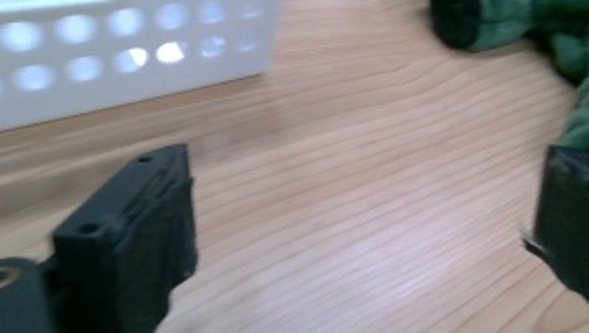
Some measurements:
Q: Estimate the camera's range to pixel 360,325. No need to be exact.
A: About 13 cm from the camera.
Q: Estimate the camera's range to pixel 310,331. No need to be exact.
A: About 12 cm from the camera.
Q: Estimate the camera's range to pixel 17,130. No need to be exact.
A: About 15 cm from the camera.
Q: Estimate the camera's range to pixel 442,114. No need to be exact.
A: About 20 cm from the camera.
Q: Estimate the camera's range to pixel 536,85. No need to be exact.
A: About 24 cm from the camera.
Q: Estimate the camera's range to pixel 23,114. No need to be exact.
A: About 16 cm from the camera.
